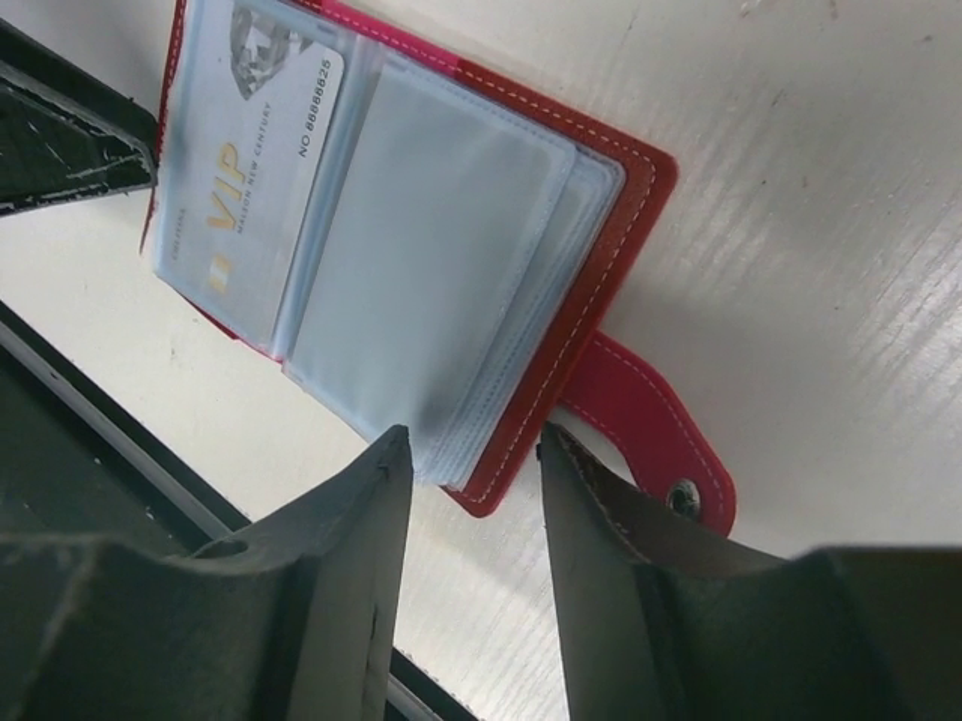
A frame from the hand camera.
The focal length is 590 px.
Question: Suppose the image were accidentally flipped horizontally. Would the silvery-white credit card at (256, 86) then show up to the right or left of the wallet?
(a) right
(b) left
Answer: a

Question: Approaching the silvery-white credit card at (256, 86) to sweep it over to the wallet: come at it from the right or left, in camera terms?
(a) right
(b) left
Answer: b

